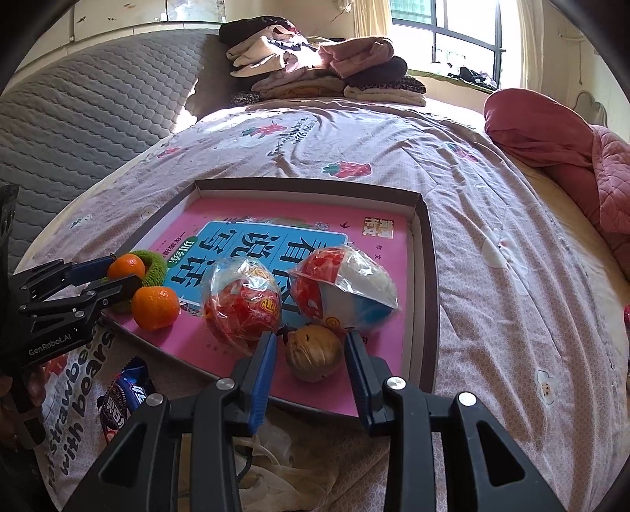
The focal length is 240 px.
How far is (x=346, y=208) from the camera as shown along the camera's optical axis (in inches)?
10.25

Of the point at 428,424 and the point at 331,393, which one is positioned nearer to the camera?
the point at 428,424

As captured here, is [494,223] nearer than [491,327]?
No

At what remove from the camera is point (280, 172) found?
34.5 centimetres

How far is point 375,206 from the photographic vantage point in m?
0.253

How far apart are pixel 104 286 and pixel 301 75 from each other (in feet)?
4.055

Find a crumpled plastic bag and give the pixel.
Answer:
[276,465]

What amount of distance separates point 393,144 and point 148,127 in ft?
2.880

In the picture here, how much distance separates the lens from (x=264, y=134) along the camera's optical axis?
476 millimetres

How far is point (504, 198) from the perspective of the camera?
0.276m

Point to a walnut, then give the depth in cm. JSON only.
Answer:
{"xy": [313, 351], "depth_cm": 12.2}

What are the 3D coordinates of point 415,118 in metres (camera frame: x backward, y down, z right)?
(-0.533, -0.446, 0.292)

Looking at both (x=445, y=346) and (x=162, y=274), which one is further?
(x=162, y=274)

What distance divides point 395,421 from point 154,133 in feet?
3.492

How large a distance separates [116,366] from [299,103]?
85.9 centimetres

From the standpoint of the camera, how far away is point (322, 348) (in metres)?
0.123

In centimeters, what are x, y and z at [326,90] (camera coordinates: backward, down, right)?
(-90.8, -88.5, 6.7)

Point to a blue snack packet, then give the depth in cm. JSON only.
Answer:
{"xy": [122, 398], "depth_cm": 9.9}

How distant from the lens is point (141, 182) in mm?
396

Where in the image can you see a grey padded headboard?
[79,118]

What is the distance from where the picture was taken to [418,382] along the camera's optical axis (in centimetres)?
11.9
